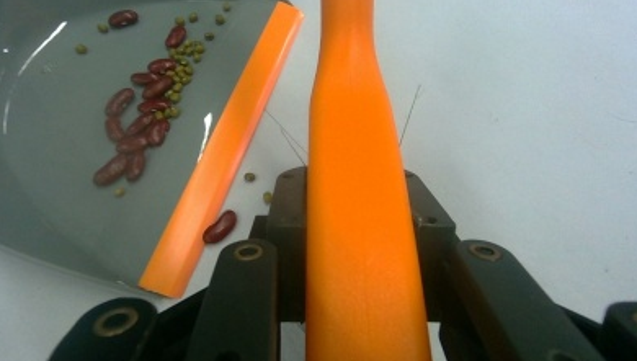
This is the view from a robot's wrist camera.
<question>Check whether the distance from the camera to the orange brush handle @ [360, 183] is below 44 mm.</question>
<answer>no</answer>
<question>How far is the point at [340, 335] from me, looking through this camera? No need to be exact.</question>
<answer>roughly 65 mm</answer>
<question>What is the depth value of the point at [572, 59]? No need to be exact.</question>
<answer>roughly 200 mm</answer>
<question>The point at [57, 139] or the point at [358, 240]: which one is nearer the camera?</question>
<answer>the point at [358, 240]</answer>
<question>Let me know the depth of the point at [624, 281]. No need to be exact.</question>
<answer>roughly 148 mm</answer>
<question>Quick one: the point at [378, 12] or the point at [363, 180], which is farther out from the camera?</question>
<answer>the point at [378, 12]</answer>
<question>how far away is the orange brush handle @ [360, 183] from the point at [378, 12]
No need to be exact.</question>
<answer>roughly 169 mm</answer>
